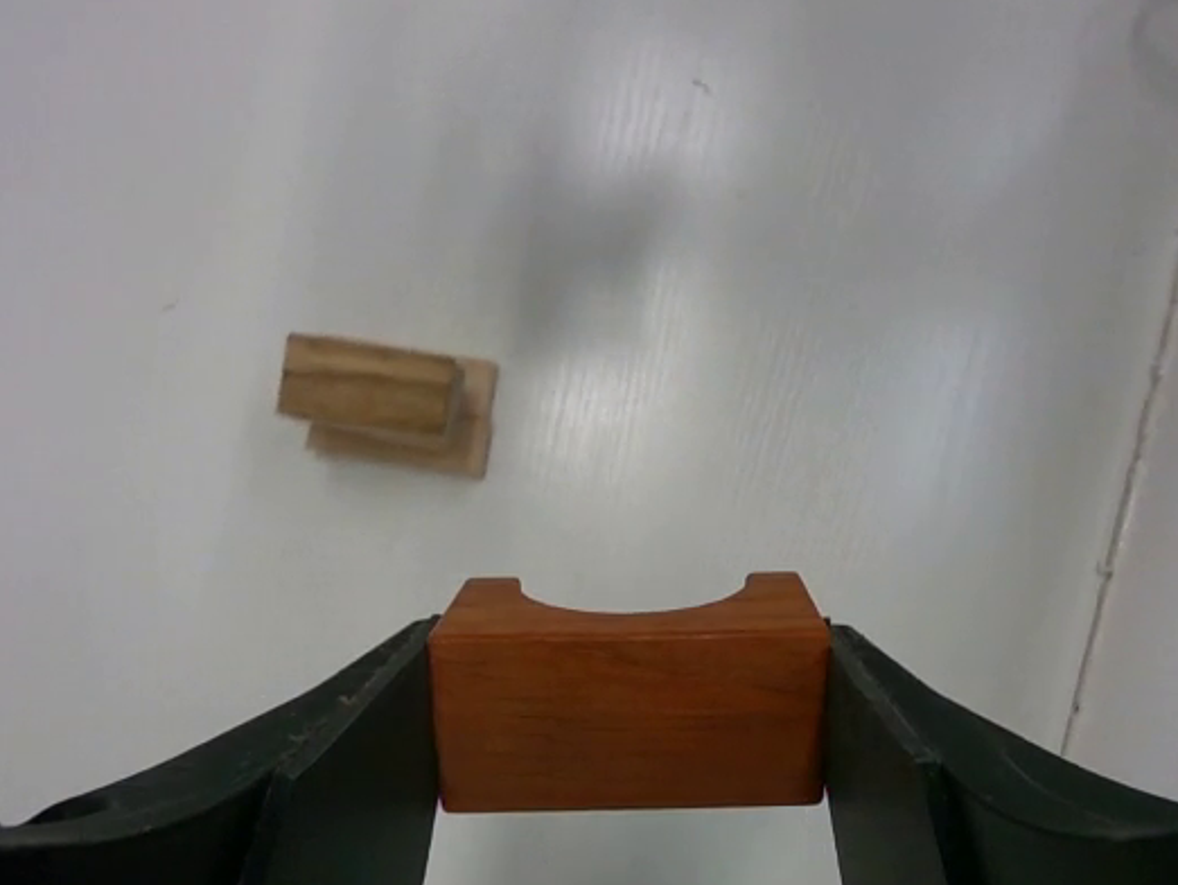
In real life, the reddish-brown arch block at (x=565, y=710) is about 6 cm long.
The reddish-brown arch block at (x=565, y=710) lies at roughly 13 cm from the camera.
The physical width of the reddish-brown arch block at (x=565, y=710) comes out to 3 cm.
